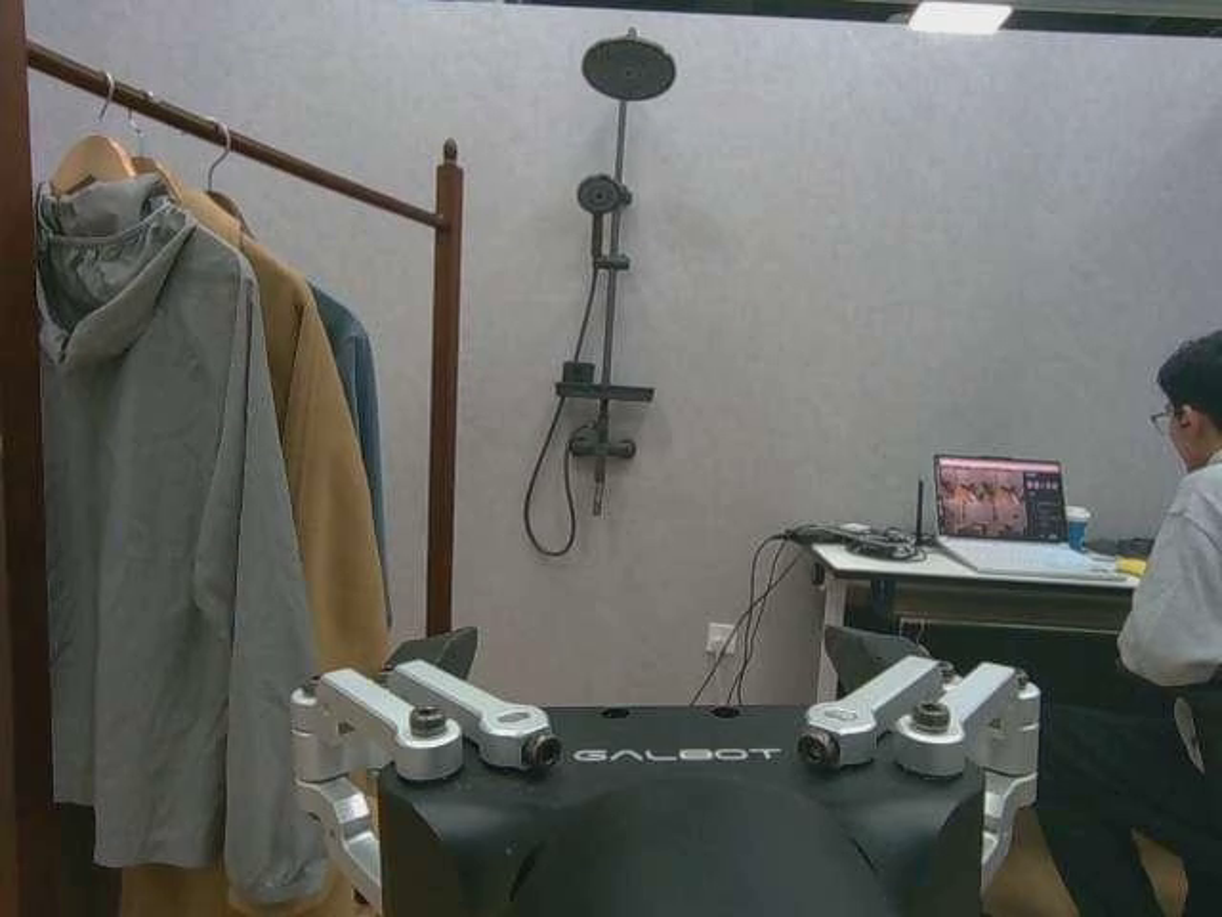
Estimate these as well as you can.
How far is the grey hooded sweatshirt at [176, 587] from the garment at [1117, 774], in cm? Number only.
159.7
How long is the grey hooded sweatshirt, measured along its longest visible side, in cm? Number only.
71.5
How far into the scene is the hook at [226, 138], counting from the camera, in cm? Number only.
89.8
